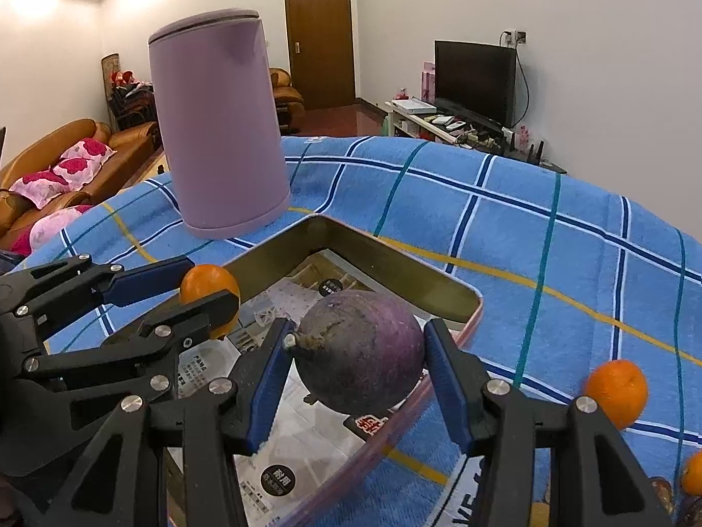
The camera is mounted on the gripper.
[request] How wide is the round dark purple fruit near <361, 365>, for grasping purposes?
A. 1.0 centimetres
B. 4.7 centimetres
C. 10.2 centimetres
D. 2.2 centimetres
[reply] B
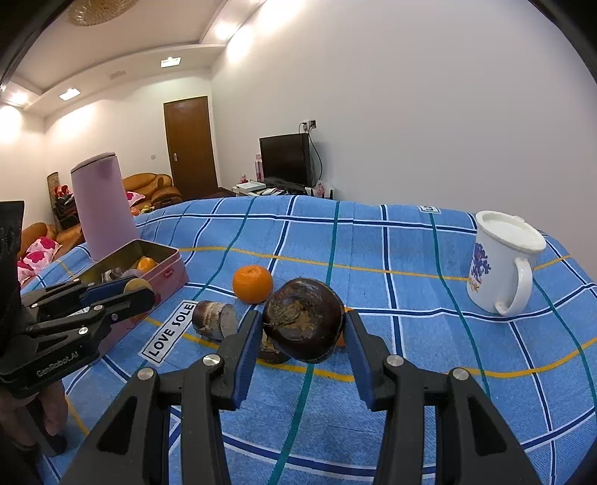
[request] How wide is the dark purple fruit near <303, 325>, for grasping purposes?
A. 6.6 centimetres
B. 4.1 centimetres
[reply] B
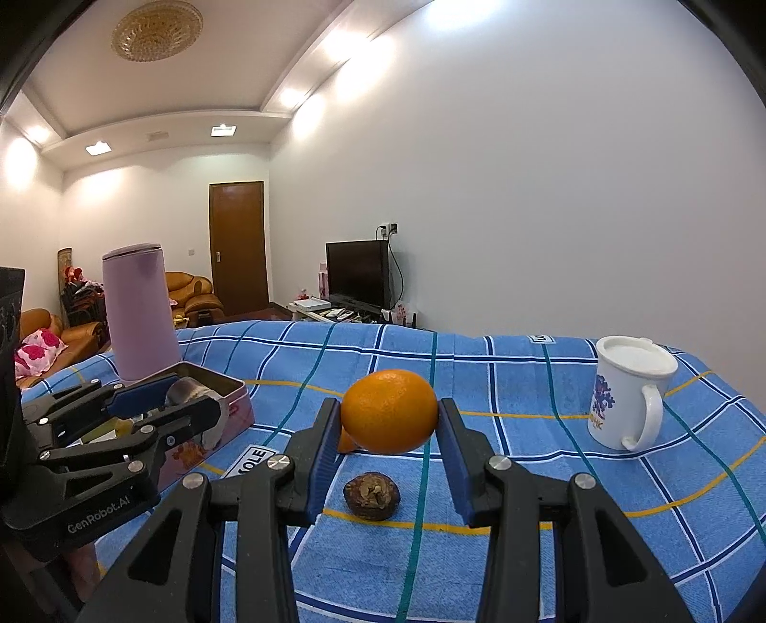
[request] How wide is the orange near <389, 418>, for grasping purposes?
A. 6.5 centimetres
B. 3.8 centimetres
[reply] B
